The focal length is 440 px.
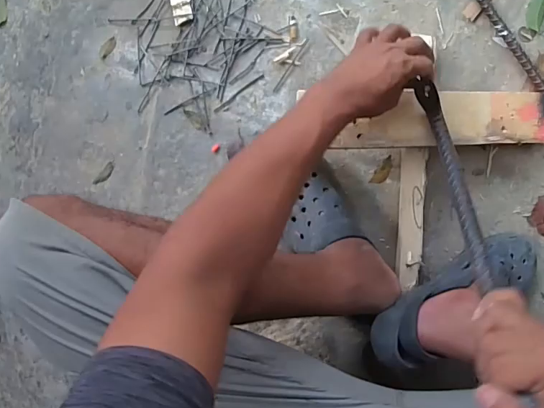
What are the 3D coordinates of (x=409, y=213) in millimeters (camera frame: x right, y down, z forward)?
(196, 15, 617)

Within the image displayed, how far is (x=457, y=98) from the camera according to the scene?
56.2 cm

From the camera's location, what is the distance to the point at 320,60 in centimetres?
65.7

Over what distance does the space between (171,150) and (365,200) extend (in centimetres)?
32.0

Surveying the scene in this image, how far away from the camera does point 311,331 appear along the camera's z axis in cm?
69.1

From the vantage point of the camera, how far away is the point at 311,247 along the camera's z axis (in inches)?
24.02

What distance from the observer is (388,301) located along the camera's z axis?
1.864 feet

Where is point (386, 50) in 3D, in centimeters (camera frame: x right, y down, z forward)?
(12.9, -17.7, 47.7)

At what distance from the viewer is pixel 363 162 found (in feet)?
2.175

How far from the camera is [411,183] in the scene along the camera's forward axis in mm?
616

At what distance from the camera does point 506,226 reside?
625mm

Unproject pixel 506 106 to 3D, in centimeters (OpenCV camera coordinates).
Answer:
(33.6, -13.8, 56.2)

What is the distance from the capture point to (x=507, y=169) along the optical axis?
620mm
